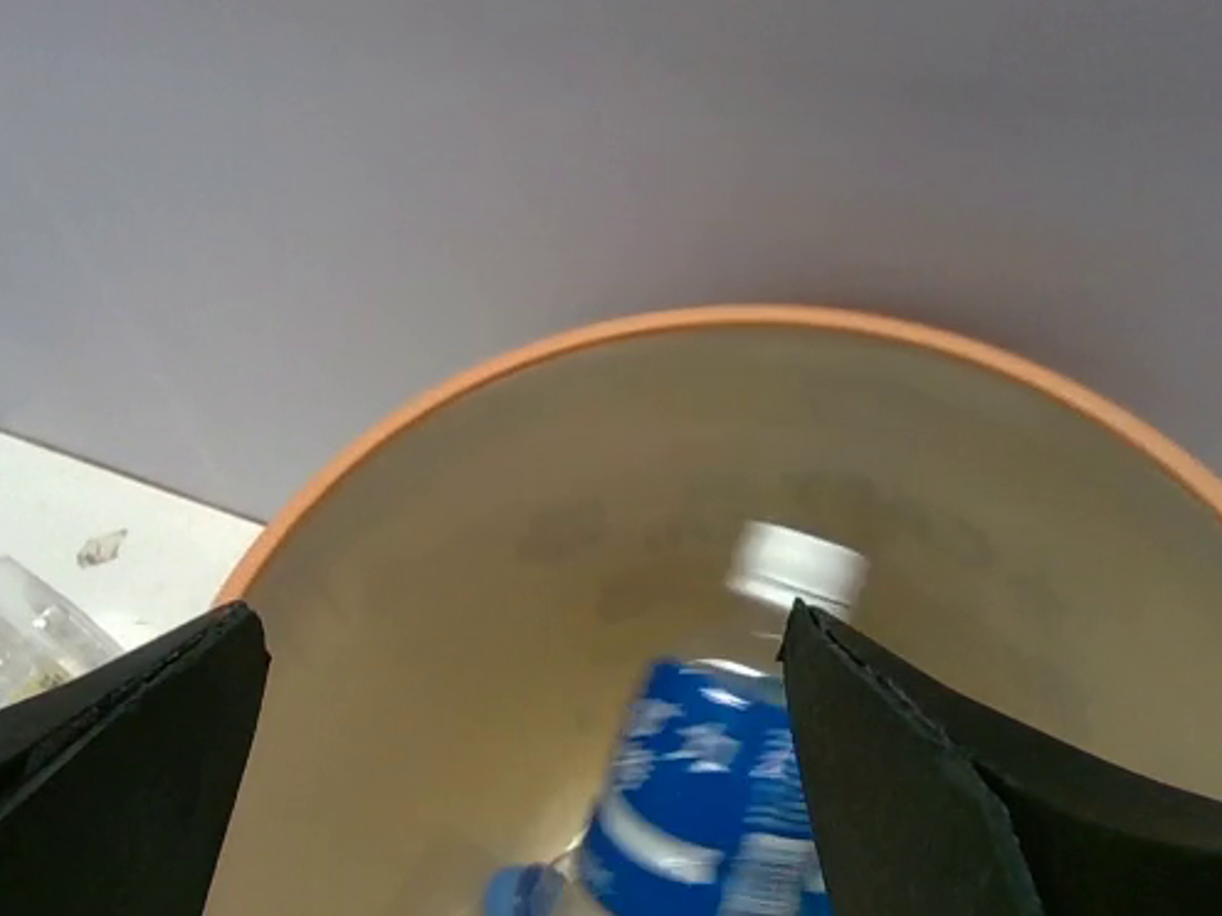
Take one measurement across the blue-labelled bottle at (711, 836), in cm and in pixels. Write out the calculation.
Physical size: about 6.0 cm
Edge pixels: (602, 795), (807, 872)
Apparent size = sqrt((807 - 602)^2 + (872 - 795)^2) = 219 px
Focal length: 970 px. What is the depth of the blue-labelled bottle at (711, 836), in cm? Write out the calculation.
Depth = focal length * physical size / apparent size = 970 * 6.0 / 219 = 26.6 cm
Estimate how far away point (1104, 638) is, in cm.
24.3
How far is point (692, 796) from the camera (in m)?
0.26
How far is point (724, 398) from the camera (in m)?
0.26
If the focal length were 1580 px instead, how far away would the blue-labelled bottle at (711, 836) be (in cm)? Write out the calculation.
Depth = focal length * physical size / apparent size = 1580 * 6.0 / 219 = 43.3 cm
